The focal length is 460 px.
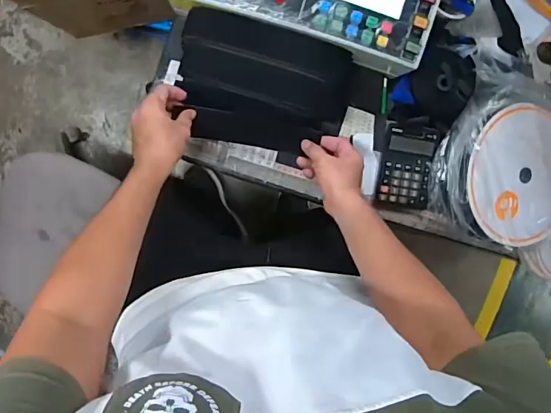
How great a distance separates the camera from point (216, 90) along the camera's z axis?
2.362 ft

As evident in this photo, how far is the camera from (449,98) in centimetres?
72.1

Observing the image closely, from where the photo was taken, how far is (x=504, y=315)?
1594mm

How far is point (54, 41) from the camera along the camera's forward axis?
4.545 ft

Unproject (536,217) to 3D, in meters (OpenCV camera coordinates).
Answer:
(0.473, 0.034, 0.728)

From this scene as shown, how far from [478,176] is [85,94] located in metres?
1.231

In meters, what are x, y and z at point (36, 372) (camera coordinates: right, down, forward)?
(-0.178, 0.134, 0.299)

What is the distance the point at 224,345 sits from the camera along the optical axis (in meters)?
0.366

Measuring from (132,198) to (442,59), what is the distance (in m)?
0.537

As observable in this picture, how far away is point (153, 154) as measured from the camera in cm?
57.7

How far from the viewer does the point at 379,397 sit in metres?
0.274

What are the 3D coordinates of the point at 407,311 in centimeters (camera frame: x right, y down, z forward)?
(14.7, 11.8, 48.4)

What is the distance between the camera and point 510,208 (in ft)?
2.382

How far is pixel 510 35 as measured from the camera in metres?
0.765
